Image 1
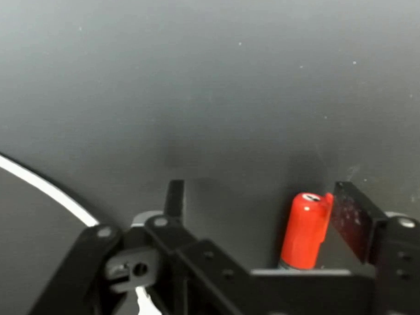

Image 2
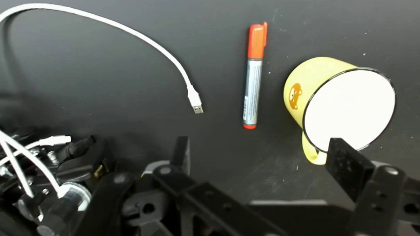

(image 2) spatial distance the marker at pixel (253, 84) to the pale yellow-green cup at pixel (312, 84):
8 cm
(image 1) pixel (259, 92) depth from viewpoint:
16 cm
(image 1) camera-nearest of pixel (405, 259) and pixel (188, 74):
pixel (405, 259)
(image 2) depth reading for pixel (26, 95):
32 cm
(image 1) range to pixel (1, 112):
16 cm
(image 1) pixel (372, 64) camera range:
16 cm
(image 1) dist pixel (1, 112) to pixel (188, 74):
9 cm
